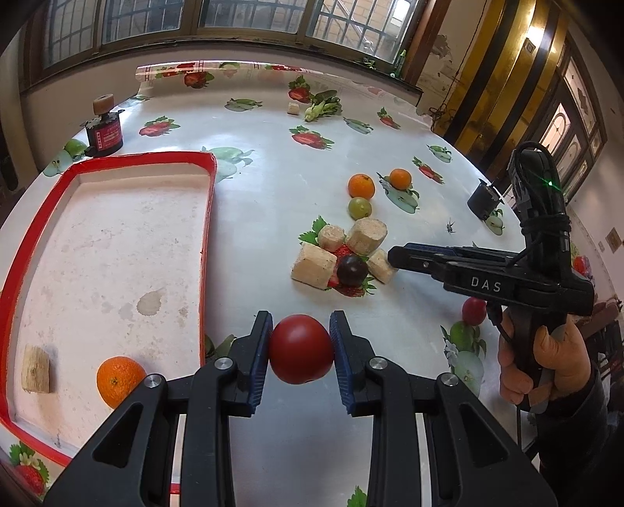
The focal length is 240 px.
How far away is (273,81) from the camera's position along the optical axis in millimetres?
489

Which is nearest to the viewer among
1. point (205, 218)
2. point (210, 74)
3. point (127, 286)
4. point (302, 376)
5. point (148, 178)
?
point (302, 376)

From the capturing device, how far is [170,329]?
14.9cm

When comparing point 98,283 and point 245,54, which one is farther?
point 245,54

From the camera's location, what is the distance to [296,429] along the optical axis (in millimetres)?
130

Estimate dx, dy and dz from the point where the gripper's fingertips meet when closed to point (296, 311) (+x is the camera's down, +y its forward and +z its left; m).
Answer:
(0.009, 0.055, 0.002)

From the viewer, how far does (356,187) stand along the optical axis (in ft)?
0.922

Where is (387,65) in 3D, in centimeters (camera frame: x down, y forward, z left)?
(-114.1, 103.5, -52.4)

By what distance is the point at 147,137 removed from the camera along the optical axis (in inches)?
11.64

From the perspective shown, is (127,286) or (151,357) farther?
(127,286)

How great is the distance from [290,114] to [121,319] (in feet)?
1.566

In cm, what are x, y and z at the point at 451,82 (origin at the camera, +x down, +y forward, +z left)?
(-110.3, 99.6, -96.3)

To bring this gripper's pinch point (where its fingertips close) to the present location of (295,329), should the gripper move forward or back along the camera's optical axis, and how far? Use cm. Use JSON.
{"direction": "back", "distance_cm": 2.5}

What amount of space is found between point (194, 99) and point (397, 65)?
51.15 inches

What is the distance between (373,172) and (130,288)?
0.363 metres

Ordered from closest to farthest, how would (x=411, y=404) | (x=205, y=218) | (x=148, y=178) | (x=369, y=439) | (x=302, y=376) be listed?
(x=411, y=404) < (x=302, y=376) < (x=369, y=439) < (x=205, y=218) < (x=148, y=178)

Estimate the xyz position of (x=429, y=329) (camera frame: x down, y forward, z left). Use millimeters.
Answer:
(72, 202, -127)

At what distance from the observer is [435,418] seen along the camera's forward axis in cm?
5.7

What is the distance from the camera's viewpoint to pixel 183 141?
302 mm

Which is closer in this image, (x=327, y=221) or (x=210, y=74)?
(x=327, y=221)

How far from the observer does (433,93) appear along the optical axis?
3.556 feet

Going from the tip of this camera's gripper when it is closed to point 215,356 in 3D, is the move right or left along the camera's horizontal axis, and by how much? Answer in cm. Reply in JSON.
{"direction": "left", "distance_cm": 5.8}

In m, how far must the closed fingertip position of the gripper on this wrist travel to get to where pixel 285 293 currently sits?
0.064

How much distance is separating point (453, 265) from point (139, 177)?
326mm

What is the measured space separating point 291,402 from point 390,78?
60.06 inches

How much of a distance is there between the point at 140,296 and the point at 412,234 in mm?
306

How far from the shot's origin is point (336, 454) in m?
0.122
